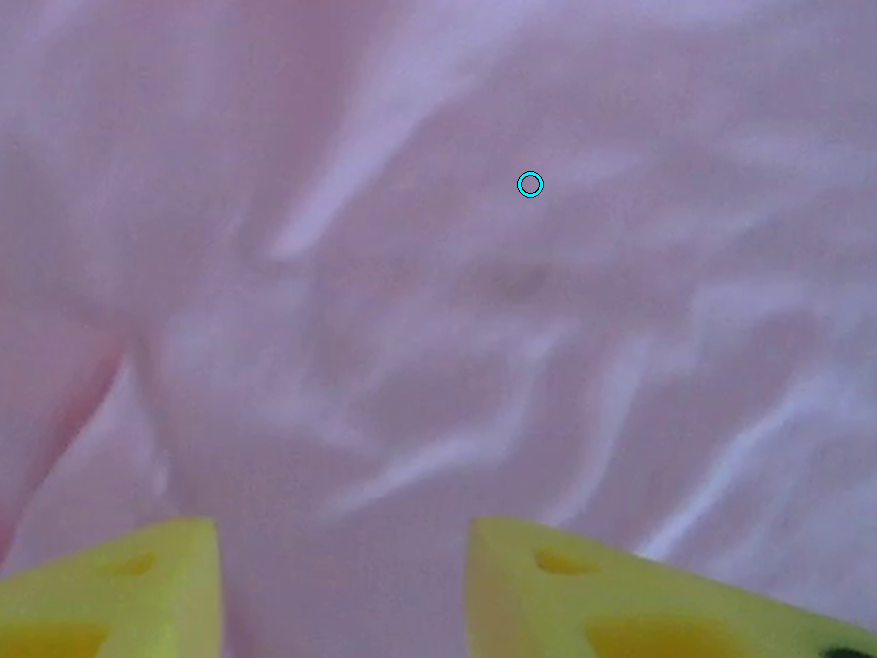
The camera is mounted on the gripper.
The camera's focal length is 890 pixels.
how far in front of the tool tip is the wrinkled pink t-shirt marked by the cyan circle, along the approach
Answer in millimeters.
123mm

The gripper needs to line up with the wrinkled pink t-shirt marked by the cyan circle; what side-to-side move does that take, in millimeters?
right 45mm

